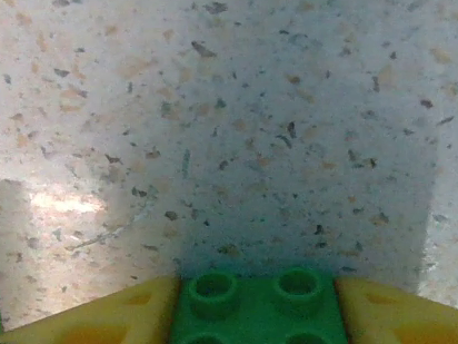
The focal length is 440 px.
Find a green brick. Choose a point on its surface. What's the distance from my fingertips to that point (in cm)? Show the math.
Where the fingertips would meet: at (258, 298), depth ≈ 9.3 cm
Green brick: at (251, 337), depth ≈ 7.5 cm
Forward = object depth − fingertip depth = 7.5 − 9.3 = -1.8 cm
Right of the fingertips ≈ -0.1 cm
Down from the fingertips ≈ 0.0 cm
Straight-line distance = √(forward² + right² + down²) = √((-1.8)² + (-0.1)² + 0.0²) = 1.8 cm
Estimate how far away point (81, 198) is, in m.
0.085
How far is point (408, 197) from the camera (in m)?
0.084
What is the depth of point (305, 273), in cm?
8.4
